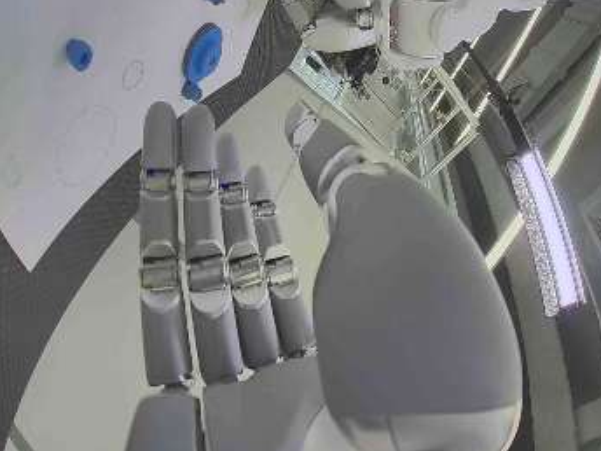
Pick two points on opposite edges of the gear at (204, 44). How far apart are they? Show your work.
Real span ≈ 5.9 cm
Opposite edges: (196, 82), (210, 23)
Span in pixels = √((210 − 196)² + (82 − 23)²) = 61 px
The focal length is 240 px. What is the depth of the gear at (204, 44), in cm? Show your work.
Distance = focal length × real span ÷ span in pixels = 240 × 5.9 ÷ 61 = 23.2 cm
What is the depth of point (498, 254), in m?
1.39
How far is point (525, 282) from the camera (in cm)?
180.2
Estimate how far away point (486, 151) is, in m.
2.53
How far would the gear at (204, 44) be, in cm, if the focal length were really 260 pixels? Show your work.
Distance = focal length × real span ÷ span in pixels = 260 × 5.9 ÷ 61 = 25.1 cm
